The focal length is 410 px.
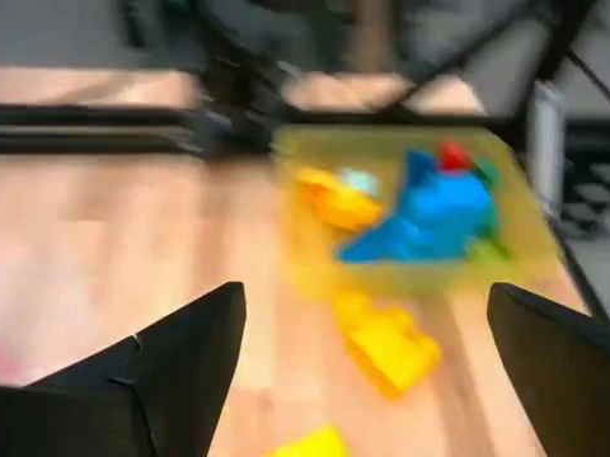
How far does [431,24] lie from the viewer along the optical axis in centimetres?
256.0

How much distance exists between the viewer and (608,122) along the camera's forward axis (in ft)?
1.905

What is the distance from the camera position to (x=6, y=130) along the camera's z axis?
53.3 cm

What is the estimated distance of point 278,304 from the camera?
398 millimetres

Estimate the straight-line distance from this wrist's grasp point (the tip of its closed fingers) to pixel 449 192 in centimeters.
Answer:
23.7

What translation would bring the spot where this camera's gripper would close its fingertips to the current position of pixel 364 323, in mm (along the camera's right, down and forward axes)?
(34, 63, 250)

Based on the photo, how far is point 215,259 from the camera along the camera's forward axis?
16.90 inches

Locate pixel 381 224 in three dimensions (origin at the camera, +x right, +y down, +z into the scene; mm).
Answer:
(75, -4, 397)

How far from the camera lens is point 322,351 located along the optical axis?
0.368m

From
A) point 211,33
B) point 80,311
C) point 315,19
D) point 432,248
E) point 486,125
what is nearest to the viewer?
point 315,19

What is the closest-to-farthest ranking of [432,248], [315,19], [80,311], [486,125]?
[315,19] → [432,248] → [80,311] → [486,125]

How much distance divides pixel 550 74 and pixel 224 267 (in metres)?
0.426

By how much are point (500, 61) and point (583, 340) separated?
263.5cm

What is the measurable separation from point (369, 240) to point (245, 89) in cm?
21.7

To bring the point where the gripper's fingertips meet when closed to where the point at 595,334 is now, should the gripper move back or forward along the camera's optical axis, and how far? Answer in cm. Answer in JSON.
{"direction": "back", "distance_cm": 3.8}

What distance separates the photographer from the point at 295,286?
40.8 cm

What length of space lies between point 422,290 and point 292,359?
138mm

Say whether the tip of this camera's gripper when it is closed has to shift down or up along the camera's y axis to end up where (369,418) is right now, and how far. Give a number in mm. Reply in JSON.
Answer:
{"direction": "down", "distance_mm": 135}

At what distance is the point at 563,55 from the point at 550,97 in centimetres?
5.0

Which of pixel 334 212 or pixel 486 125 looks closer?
pixel 334 212

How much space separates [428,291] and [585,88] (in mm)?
2537

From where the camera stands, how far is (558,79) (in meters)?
0.456

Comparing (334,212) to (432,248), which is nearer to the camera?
(432,248)

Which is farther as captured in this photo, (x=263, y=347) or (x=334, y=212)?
(x=334, y=212)

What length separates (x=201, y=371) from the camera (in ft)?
0.264

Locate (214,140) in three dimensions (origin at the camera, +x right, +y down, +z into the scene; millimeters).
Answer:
(-110, -107, 511)

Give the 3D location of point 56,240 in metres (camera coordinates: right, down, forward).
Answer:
(-0.255, 0.013, 0.440)
